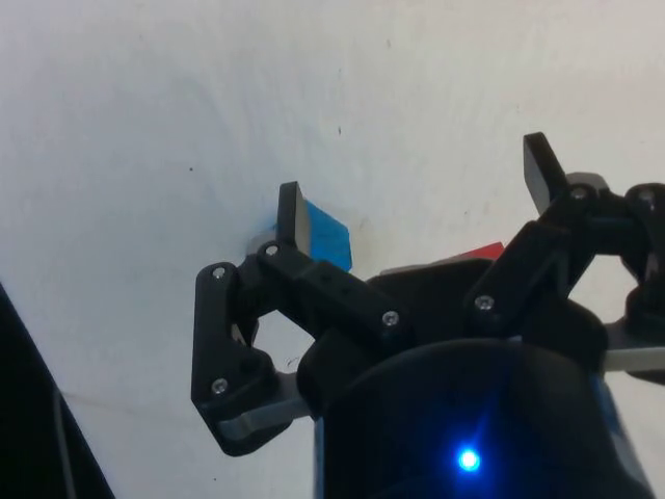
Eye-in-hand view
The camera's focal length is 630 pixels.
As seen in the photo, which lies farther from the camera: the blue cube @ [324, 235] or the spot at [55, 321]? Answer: The spot at [55, 321]
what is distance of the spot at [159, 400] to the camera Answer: About 63.1 cm
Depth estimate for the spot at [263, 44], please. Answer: About 41.1 cm
